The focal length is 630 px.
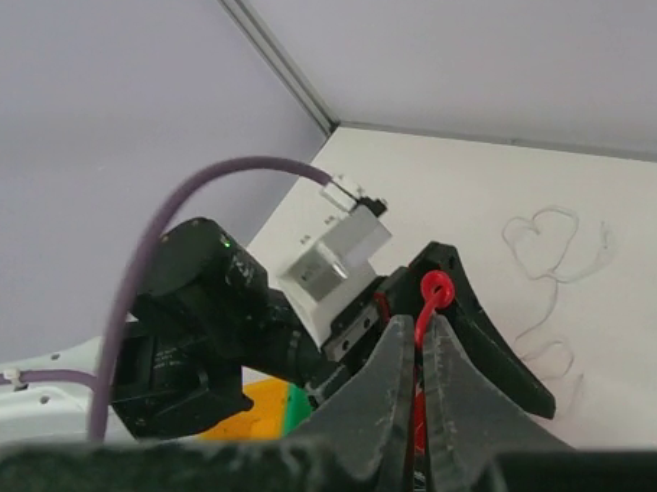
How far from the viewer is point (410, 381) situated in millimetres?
100

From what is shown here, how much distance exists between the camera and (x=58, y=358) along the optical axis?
1.465 ft

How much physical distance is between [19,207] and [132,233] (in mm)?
155

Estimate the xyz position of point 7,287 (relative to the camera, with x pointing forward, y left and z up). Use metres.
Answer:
(0.910, 0.424, -0.057)

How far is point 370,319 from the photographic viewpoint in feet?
1.18

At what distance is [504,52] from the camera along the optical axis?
0.74 metres

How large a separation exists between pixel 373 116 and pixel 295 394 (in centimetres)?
54.2

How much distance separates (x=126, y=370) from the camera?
42.3 cm

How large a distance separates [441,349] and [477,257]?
2.243 feet

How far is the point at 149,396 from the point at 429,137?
68.4 centimetres

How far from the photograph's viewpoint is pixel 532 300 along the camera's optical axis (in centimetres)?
68.8

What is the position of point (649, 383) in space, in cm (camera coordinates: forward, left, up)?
(55.8, -30.7, -13.2)

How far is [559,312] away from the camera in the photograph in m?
0.66

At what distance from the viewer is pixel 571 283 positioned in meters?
0.67

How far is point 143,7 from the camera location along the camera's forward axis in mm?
941

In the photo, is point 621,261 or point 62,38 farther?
point 62,38

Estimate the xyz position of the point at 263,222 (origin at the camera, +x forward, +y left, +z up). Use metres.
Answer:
(1.135, 0.110, 0.041)

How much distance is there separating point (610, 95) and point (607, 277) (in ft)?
0.72

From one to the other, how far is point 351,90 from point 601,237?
509mm

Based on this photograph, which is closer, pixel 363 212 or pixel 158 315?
pixel 363 212

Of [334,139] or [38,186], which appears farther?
[334,139]

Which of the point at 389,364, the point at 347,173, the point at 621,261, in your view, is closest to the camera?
the point at 389,364

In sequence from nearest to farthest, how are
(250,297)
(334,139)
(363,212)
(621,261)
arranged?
(363,212), (250,297), (621,261), (334,139)
